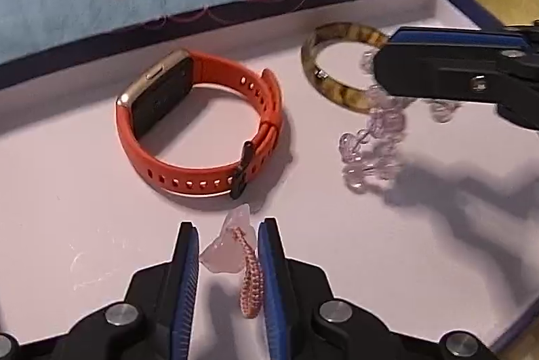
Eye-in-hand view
If the orange watch were picked up and set down at the tray at 49,221, it would have traveled across the image to the left.
Vertical direction in the photo, the orange watch to the tray at 49,221: down.
